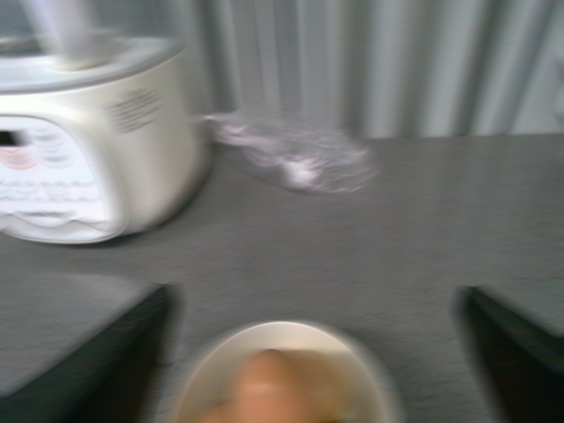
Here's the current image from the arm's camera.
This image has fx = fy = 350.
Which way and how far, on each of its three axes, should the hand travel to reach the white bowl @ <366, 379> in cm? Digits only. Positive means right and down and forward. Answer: (3.8, 10.5, 4.6)
